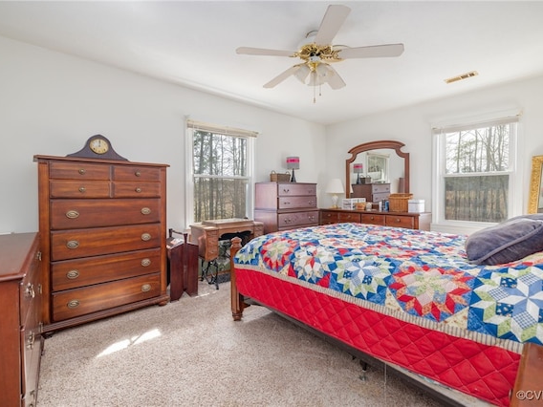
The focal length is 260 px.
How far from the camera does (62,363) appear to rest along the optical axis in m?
1.79

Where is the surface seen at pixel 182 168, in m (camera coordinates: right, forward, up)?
(-1.20, 3.52, 0.47)

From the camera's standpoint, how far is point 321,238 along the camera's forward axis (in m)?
2.20

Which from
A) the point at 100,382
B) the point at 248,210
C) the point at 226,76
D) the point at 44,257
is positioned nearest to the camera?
the point at 100,382

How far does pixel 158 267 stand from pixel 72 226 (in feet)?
2.75

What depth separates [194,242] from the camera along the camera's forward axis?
355cm

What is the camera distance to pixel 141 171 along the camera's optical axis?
2548mm

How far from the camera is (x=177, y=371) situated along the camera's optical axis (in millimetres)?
1722

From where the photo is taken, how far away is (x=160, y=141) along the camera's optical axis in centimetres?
333

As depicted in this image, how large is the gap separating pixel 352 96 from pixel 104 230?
3508mm

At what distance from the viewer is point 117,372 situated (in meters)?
1.71

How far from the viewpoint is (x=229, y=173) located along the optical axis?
404cm

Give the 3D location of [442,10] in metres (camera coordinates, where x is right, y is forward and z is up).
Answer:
(1.28, 1.99, 1.45)

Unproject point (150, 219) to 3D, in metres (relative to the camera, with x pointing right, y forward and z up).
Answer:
(-1.21, 2.63, -0.16)

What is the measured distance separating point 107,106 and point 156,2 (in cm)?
149

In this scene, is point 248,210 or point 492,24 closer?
point 492,24

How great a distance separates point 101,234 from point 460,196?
4618mm

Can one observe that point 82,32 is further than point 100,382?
Yes

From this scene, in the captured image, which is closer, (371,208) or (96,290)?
(96,290)

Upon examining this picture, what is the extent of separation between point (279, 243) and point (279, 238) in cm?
12

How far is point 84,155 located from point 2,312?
6.04ft

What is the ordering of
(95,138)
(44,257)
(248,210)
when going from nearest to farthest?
(44,257), (95,138), (248,210)

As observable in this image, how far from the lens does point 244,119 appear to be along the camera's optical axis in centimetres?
415
